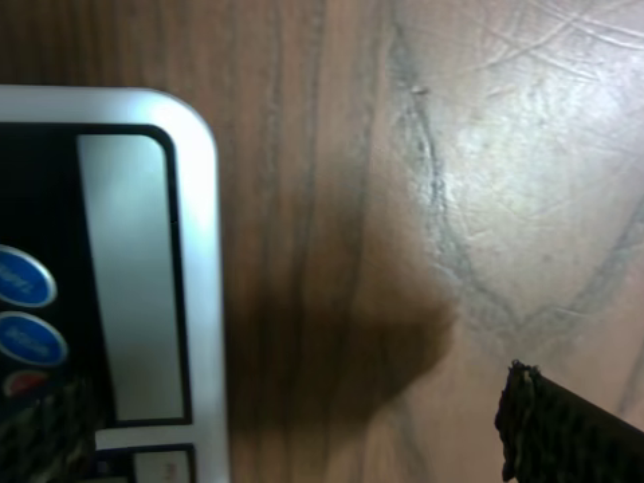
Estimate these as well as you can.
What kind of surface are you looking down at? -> It is a brown wooden surface with visible dark grain.
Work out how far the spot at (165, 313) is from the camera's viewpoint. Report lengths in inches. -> roughly 3.5 inches
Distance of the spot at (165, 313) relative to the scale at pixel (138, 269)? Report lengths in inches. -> roughly 0.4 inches
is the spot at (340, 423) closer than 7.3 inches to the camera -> yes
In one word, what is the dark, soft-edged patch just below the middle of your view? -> Shadow
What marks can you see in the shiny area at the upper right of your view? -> Fine, pale scratches
